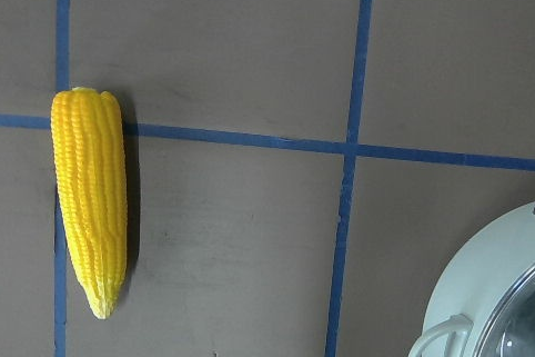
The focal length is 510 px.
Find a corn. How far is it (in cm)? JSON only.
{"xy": [86, 119], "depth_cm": 38.4}
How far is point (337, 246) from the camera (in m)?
0.449
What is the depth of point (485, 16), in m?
0.420
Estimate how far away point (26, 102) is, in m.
0.424
